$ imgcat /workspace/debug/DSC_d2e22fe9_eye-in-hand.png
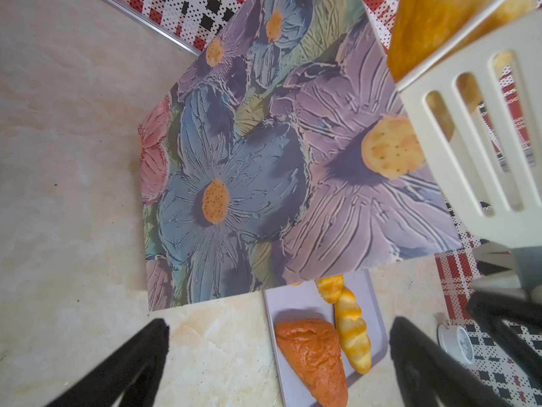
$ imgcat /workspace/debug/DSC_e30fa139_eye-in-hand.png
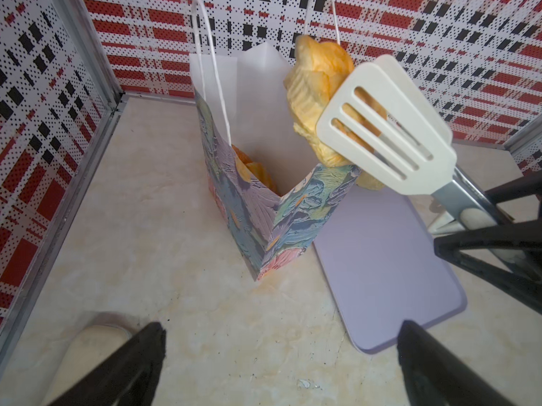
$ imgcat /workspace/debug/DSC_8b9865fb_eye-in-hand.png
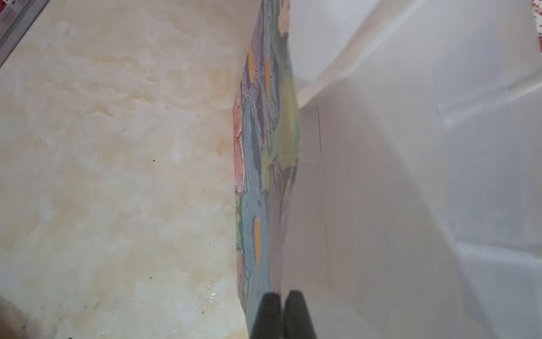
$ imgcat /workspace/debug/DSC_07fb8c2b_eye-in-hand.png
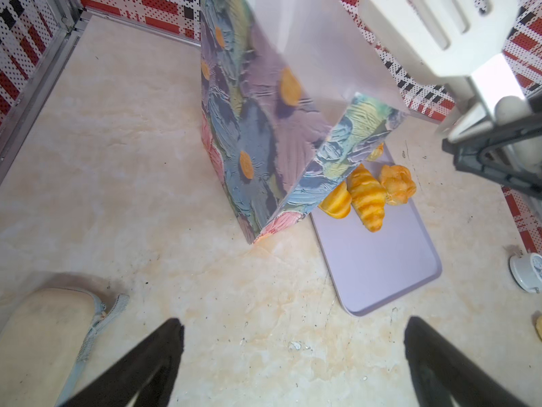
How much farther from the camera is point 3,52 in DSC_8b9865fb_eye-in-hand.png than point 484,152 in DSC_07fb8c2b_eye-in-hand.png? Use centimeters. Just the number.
19.6
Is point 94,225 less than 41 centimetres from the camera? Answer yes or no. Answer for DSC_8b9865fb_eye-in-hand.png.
Yes.
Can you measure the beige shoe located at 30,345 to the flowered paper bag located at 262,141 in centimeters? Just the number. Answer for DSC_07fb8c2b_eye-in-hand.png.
29.9
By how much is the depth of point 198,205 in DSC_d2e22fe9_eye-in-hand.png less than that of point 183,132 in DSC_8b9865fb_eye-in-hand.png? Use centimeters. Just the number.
15.9
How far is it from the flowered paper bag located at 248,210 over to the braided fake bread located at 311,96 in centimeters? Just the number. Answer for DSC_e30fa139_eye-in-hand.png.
15.1
